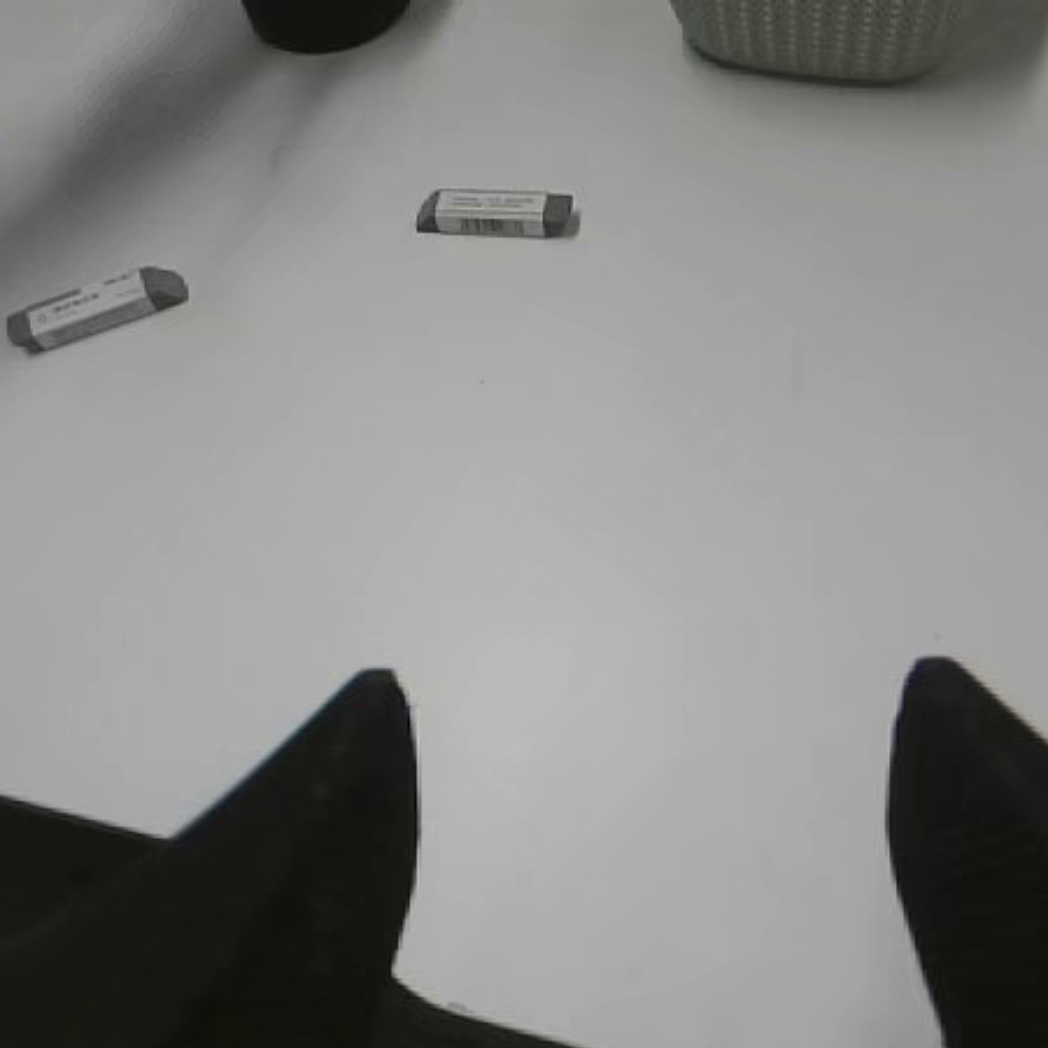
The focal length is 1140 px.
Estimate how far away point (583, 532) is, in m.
0.388
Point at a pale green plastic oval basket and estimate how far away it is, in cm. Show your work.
Location: (837, 40)
Edges: (692, 41), (951, 41)
Size in pixels = 951 - 692 = 259 px
Physical size: about 10.8 cm
Depth = focal length * physical size / size in pixels = 1140 * 10.8 / 259 = 47.5 cm
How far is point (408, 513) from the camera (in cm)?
39.7
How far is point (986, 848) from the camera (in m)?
0.093
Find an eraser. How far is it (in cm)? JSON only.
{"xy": [129, 296], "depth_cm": 44.2}
